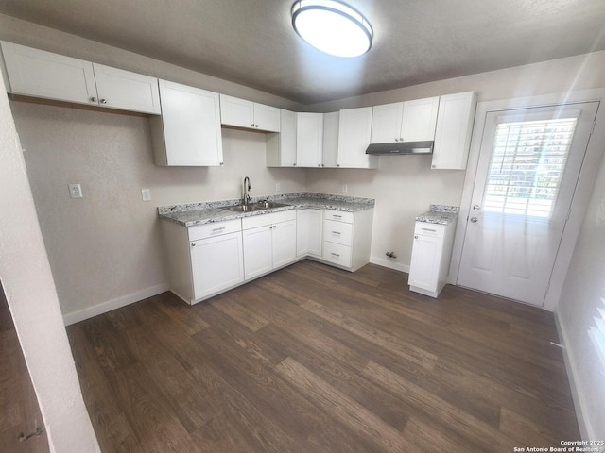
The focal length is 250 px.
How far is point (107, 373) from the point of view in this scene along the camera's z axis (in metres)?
1.77

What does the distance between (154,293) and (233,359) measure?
144 cm

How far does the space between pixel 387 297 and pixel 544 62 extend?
2.69 m

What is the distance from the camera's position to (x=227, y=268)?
2791 mm

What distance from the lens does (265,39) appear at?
1.99 meters

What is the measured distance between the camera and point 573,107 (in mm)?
2256

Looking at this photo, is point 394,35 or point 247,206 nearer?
point 394,35

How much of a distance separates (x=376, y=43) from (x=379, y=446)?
8.96 ft

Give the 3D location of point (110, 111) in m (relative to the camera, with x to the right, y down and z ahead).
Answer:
(-1.71, -1.02, 2.23)

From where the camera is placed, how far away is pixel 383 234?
3.65m

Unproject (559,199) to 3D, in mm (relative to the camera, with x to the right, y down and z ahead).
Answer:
(2434, -255, 2389)

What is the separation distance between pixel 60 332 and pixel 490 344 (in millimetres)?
2790

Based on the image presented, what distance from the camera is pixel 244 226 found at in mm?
2869

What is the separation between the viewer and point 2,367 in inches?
39.1

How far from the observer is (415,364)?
1.89 m

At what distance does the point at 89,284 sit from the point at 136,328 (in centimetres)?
65

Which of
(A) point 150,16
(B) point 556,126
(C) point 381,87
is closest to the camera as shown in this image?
(A) point 150,16

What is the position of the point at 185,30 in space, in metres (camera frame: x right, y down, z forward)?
(-0.88, -1.48, 1.89)

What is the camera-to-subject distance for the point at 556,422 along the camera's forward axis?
1476mm

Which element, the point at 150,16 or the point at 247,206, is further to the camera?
the point at 247,206

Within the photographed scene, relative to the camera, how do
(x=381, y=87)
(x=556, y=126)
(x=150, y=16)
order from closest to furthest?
(x=150, y=16) → (x=556, y=126) → (x=381, y=87)

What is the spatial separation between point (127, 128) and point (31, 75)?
2.25ft

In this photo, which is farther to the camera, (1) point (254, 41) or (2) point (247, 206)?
(2) point (247, 206)
